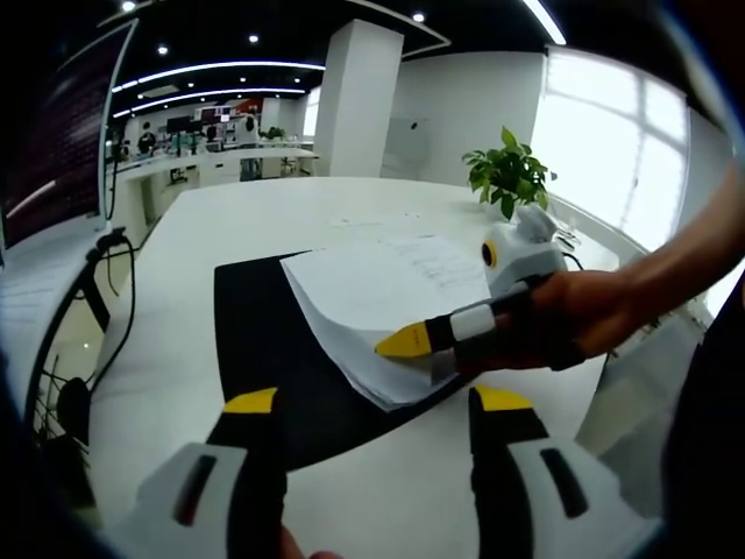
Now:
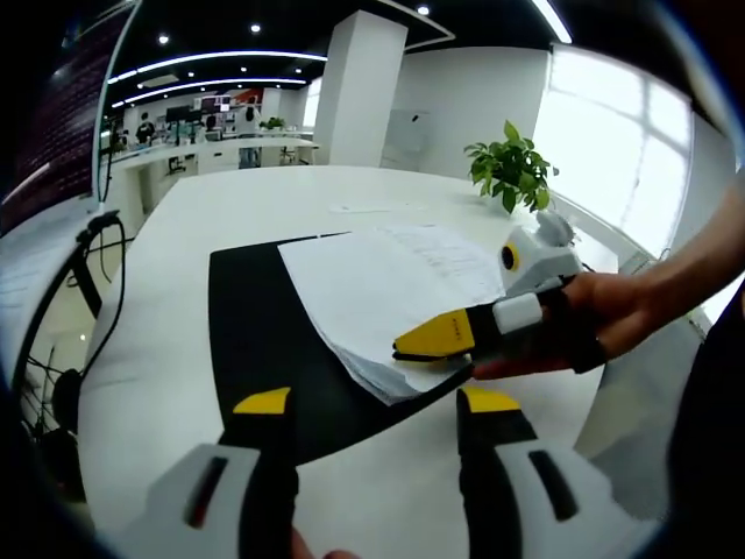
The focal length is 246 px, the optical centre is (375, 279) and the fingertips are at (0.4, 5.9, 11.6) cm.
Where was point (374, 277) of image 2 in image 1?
[373, 289]
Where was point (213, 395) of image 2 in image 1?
[221, 403]
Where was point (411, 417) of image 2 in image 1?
[410, 422]
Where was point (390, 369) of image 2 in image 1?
[387, 376]
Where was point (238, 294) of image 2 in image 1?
[243, 307]
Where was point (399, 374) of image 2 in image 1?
[395, 381]
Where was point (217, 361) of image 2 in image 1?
[224, 372]
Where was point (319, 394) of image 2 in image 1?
[321, 402]
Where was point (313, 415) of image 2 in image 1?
[316, 421]
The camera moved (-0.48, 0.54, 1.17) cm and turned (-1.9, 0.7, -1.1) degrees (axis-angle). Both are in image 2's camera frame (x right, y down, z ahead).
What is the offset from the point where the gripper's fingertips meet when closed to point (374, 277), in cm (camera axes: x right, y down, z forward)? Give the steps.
In image 1: (373, 289)
Lens distortion: small
With the camera's turn undone = (373, 289) rotated by (1.9, -0.7, 1.1) degrees = (370, 281)
Shift in x = 370 - 374 = -4 px, too small to triangulate
Depth by eye ≈ 32.6 cm
Right of the camera = (x - centre x) · depth / focal length = (374 - 375) · 32.6 / 246 = -0.1 cm
Down from the camera = (y - centre y) · depth / focal length = (277 - 279) · 32.6 / 246 = -0.3 cm
From the fingertips = (right, down, depth) - fingertips = (-0.1, -0.3, 32.6) - (0.4, 5.9, 11.6) = (-0.5, -6.2, 21.0) cm
If I closed now, would that point be between the fingertips? no
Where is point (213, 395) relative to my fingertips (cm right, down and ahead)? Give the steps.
In image 1: (221, 403)
Lens distortion: too large to triangulate
Depth by eye ≈ 15.5 cm
Right of the camera ≈ -13.5 cm
Down from the camera ≈ 9.6 cm
From the fingertips = (right, down, depth) - fingertips = (-13.5, 9.6, 15.5) - (0.4, 5.9, 11.6) = (-13.9, 3.7, 3.9) cm
If I closed now, would that point be between the fingertips? no
